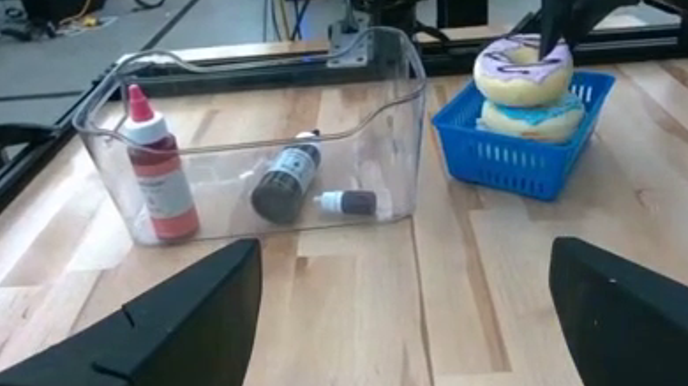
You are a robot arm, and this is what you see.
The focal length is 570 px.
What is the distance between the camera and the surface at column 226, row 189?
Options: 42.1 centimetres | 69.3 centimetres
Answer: 42.1 centimetres
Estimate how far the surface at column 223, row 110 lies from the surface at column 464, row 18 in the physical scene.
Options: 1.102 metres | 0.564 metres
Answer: 0.564 metres
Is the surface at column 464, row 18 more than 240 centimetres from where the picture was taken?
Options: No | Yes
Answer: No
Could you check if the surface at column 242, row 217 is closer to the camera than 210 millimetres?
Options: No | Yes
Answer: No
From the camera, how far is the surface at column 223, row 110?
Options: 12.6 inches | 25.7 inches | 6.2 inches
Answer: 25.7 inches
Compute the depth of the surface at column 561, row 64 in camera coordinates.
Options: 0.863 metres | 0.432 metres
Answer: 0.432 metres
